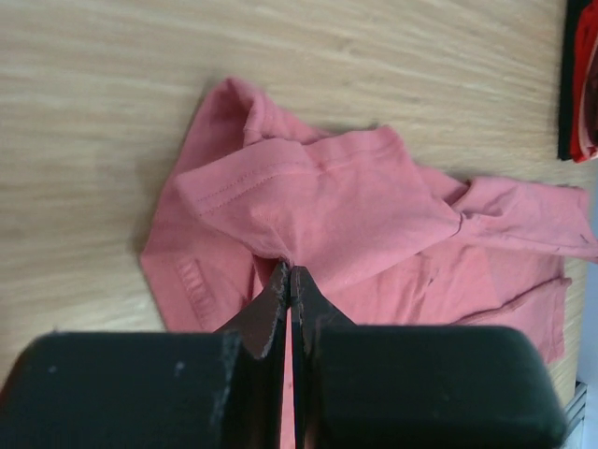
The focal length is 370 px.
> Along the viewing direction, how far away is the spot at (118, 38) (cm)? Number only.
17.6
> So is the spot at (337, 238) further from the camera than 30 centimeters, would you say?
No
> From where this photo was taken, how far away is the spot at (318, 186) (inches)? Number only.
9.6
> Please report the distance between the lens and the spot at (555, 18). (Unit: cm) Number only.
46.6
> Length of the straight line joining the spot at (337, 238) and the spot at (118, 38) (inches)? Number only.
6.7
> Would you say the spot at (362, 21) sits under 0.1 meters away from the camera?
No
